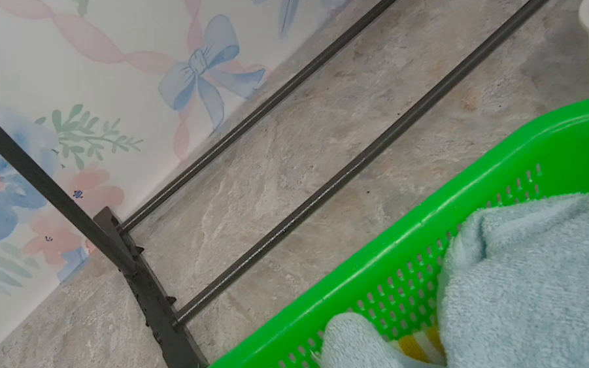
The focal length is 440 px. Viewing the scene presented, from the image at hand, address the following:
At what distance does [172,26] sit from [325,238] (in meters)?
0.349

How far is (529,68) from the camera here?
47.5 cm

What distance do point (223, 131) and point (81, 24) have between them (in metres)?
0.220

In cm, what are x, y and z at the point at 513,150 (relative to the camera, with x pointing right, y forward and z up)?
(12.4, 28.4, 1.7)

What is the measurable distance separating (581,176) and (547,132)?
35 mm

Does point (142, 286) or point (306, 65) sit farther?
point (306, 65)

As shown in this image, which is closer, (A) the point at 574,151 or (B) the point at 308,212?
(A) the point at 574,151

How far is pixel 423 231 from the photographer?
0.888 feet

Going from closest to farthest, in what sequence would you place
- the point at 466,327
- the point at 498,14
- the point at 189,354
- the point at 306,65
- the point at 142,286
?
1. the point at 466,327
2. the point at 189,354
3. the point at 142,286
4. the point at 498,14
5. the point at 306,65

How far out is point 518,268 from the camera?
21.4 centimetres

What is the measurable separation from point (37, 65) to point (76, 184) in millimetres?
145

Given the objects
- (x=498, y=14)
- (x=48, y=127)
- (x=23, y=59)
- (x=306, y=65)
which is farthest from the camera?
(x=306, y=65)

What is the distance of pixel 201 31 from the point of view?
61.0 cm

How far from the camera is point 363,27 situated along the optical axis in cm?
63.1

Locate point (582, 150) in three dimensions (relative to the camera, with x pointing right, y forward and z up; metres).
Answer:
(0.162, 0.289, 0.017)

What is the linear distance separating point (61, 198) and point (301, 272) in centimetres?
22.9

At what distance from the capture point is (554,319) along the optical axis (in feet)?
0.646

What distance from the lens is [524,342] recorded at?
0.644 ft

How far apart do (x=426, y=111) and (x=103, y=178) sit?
402 mm

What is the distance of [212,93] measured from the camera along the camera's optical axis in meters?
0.644

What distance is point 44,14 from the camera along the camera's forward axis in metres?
0.473

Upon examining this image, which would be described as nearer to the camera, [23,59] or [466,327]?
[466,327]

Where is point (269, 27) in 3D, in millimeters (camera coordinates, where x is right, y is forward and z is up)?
(-44, 682, 218)
